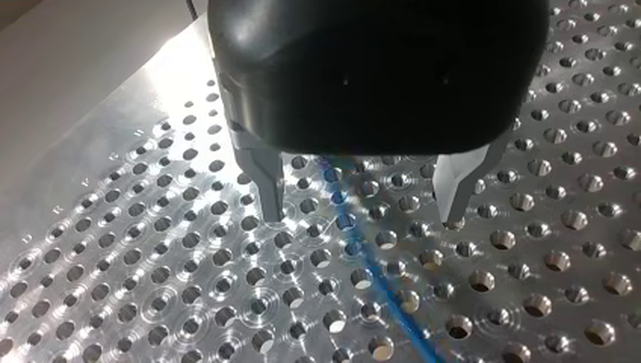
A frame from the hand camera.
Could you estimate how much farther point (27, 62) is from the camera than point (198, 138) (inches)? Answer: Roughly 60.2 inches farther from the camera.
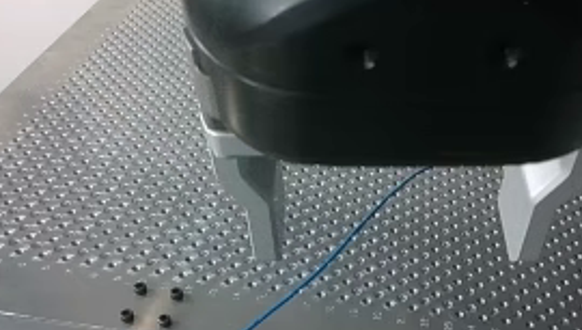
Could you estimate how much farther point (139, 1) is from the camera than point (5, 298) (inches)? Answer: Roughly 20.3 inches farther from the camera.
